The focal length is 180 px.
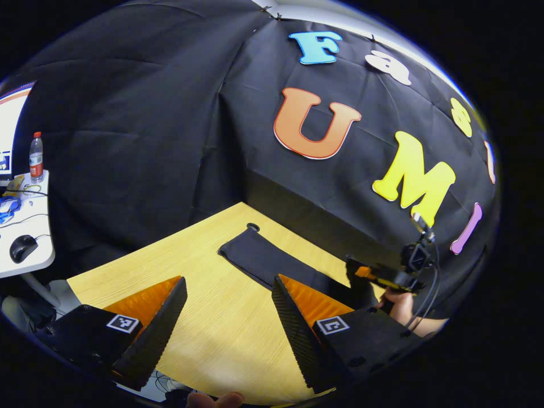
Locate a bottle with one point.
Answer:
(36, 157)

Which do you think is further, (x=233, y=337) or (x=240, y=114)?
(x=240, y=114)

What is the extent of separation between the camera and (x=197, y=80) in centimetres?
50.6

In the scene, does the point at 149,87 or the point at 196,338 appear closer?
the point at 196,338

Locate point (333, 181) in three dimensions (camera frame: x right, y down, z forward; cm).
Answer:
(22.5, -9.3, 62.8)

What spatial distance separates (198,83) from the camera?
51.7 centimetres

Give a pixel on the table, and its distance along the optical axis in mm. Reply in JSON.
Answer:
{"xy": [168, 266], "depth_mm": 336}

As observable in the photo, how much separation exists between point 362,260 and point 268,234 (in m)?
0.438

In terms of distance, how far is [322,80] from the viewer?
52.4 centimetres

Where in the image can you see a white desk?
[29, 221]

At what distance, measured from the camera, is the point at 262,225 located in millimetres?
702

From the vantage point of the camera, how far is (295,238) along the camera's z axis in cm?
72.5

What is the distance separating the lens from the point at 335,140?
0.585 meters

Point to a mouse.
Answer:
[22, 246]

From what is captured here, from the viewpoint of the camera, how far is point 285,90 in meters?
0.579

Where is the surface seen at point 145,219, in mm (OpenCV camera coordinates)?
(-570, 77, 676)

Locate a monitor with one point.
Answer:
[2, 136]

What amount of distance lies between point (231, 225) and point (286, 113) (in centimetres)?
51.5

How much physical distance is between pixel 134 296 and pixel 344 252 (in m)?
0.759

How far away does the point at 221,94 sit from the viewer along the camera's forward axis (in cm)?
61.6

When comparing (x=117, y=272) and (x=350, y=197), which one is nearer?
(x=117, y=272)

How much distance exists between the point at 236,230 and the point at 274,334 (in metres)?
0.397
